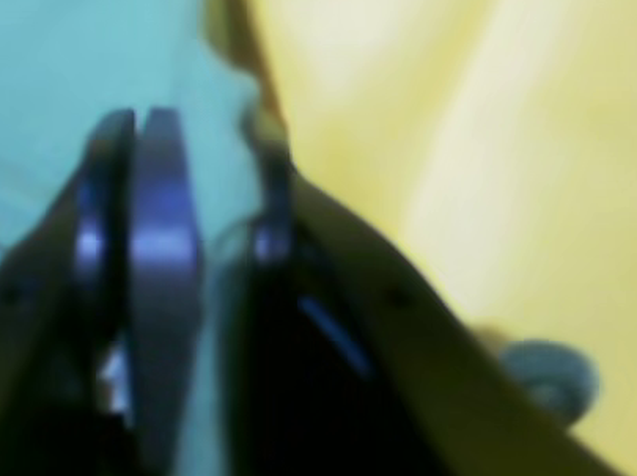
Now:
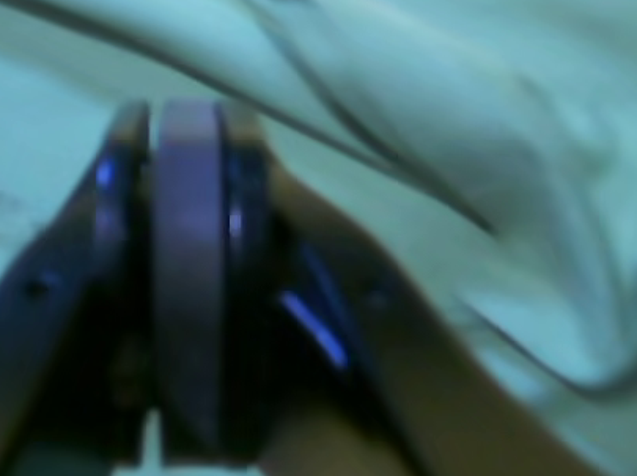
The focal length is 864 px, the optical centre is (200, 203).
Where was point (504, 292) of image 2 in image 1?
out of view
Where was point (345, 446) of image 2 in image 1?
on the gripper
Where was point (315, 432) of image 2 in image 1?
on the gripper
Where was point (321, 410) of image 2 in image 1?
on the gripper
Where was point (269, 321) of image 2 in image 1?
on the gripper
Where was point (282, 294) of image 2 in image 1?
on the gripper
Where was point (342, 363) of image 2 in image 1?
on the gripper
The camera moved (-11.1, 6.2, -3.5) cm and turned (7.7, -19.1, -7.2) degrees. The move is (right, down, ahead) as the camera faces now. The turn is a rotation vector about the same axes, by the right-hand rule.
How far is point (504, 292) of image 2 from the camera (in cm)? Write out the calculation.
Match in image 1: out of view, so can't triangulate
Estimated depth ≈ 20.8 cm
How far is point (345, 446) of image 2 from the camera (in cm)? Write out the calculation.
Match in image 1: it moves with the camera, so can't triangulate
Estimated depth ≈ 8.1 cm
